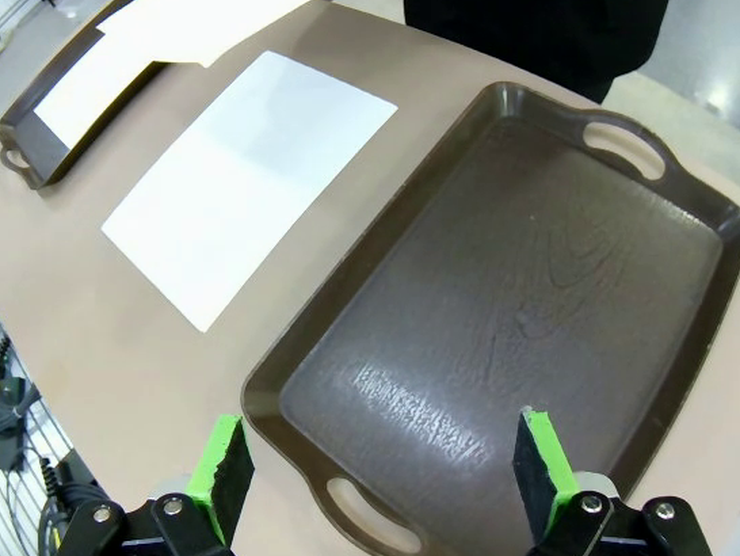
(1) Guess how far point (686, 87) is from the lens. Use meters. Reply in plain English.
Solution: Measured from the camera, point (686, 87) is 1.446 meters away.
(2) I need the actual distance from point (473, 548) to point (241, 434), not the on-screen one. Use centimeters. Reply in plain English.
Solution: The vector from point (473, 548) to point (241, 434) has a length of 26.4 centimeters.
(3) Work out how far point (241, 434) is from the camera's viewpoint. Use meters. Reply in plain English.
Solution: Point (241, 434) sits 0.127 meters from the camera.
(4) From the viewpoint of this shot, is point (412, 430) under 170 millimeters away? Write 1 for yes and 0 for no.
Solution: 0
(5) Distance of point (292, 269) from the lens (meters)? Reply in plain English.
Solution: From the lens, point (292, 269) is about 0.437 meters away.
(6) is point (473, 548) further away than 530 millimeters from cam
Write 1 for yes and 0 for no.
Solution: 0
